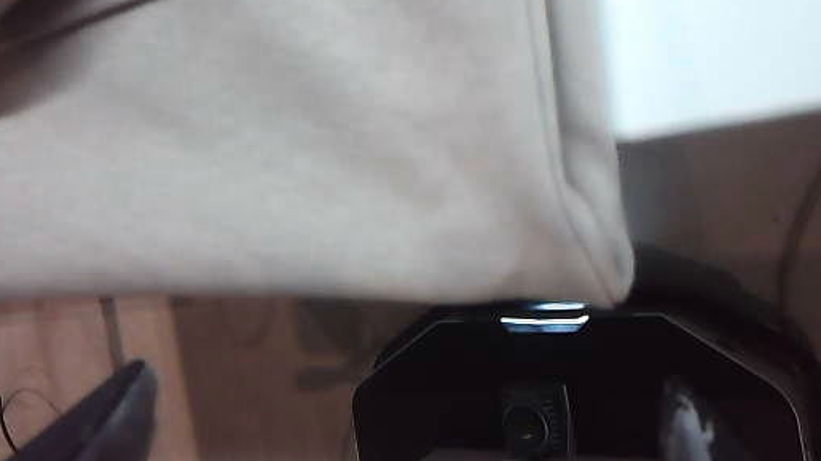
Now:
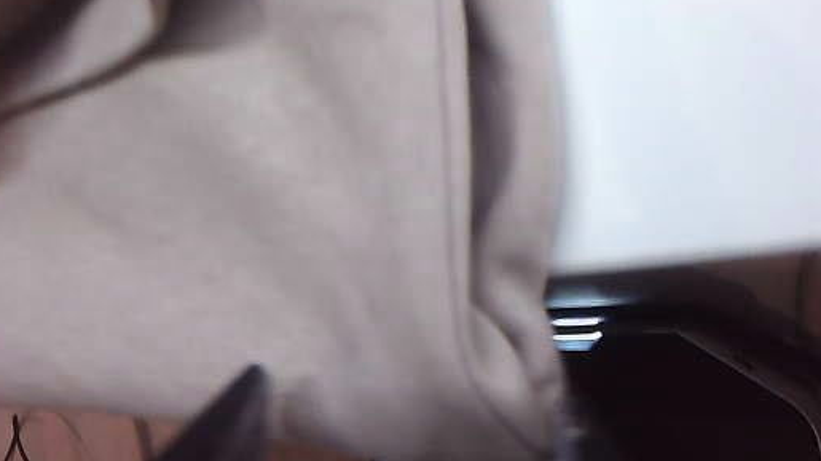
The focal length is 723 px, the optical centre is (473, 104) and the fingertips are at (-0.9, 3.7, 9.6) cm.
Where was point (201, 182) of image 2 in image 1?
[264, 76]
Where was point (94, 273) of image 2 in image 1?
[156, 167]
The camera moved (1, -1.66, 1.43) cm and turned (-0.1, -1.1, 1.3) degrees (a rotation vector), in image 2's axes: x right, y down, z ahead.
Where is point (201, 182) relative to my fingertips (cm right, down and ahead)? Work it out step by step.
In image 1: (264, 76)
Lens distortion: small
With the camera's turn undone = (264, 76) rotated by (0.1, 1.1, -1.3) degrees = (278, 79)
Parallax in y = 79 - 182 = -103 px
Pixels from centre = 79 - 104 = -25 px
Depth = (focal length · move down - pixels from centre · move ahead) / parallax = (723 · (-1.66) - (-25) · 1.43) / (-103) = (-1200.18 - (-35.75)) / (-103) = -1164.43 / (-103) = 11.3 cm
Right of the camera = (x - centre x) · depth / focal length = (201 - 473) · 11.3 / 723 = -4.3 cm
Down from the camera = (y - centre y) · depth / focal length = (182 - 104) · 11.3 / 723 = 1.2 cm
Offset = (right, down, depth) - fingertips = (-4.3, 1.2, 11.3) - (-0.9, 3.7, 9.6) = (-3.4, -2.5, 1.7) cm
Is that point where the fingertips would close? no
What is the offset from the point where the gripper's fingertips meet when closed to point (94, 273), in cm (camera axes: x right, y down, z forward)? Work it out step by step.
In image 1: (156, 167)
Lens distortion: small
With the camera's turn undone = (156, 167) rotated by (0.1, 1.1, -1.3) degrees = (174, 172)
Parallax in y = 172 - 273 = -101 px
Pixels from centre = 172 - 104 = 68 px
Depth = (focal length · move down - pixels from centre · move ahead) / parallax = (723 · (-1.66) - 68 · 1.43) / (-101) = (-1200.18 - 97.24) / (-101) = -1297.42 / (-101) = 12.8 cm
Right of the camera = (x - centre x) · depth / focal length = (94 - 473) · 12.8 / 723 = -6.7 cm
Down from the camera = (y - centre y) · depth / focal length = (273 - 104) · 12.8 / 723 = 3.0 cm
Offset = (right, down, depth) - fingertips = (-6.7, 3.0, 12.8) - (-0.9, 3.7, 9.6) = (-5.8, -0.7, 3.2) cm
Is that point where the fingertips would close? no
